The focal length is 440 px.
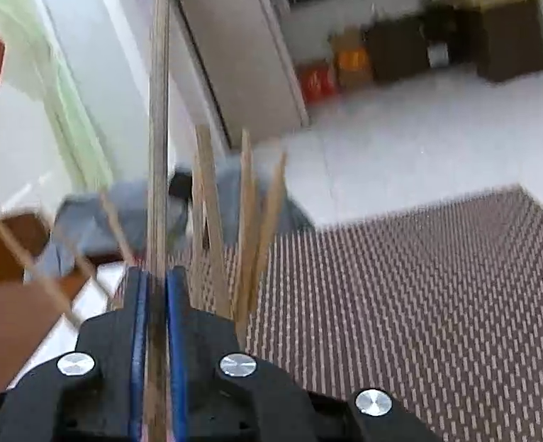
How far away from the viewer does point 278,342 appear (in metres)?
0.423

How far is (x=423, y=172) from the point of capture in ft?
7.486

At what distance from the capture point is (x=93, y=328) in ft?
0.298

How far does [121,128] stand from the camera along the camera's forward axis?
7.095ft

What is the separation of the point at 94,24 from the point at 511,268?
2.145 metres

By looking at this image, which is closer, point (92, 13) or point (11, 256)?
point (11, 256)

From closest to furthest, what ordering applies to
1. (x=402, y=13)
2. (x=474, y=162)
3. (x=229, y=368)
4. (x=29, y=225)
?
(x=229, y=368)
(x=29, y=225)
(x=474, y=162)
(x=402, y=13)

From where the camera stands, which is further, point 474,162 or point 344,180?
point 344,180

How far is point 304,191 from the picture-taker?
2.520m

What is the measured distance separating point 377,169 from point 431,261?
2.117 metres

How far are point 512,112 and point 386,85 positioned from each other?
1751mm

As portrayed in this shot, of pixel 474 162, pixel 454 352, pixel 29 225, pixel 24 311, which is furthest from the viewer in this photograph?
pixel 474 162

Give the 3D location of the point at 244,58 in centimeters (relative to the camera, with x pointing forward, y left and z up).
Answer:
(337.3, 17.9, 129.8)

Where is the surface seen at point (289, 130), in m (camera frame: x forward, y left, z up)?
(3.632, -0.163, 0.742)

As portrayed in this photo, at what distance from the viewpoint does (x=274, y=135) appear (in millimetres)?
3654

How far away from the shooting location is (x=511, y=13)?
9.259 ft

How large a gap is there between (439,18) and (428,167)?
91.66 inches

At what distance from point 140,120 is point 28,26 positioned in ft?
2.483

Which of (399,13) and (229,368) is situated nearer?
(229,368)

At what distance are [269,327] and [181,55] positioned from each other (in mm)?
2862

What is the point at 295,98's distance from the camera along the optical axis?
350.9 cm

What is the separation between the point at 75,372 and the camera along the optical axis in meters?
0.073

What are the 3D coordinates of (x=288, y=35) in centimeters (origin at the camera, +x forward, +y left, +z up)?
(437.0, -24.5, 193.2)
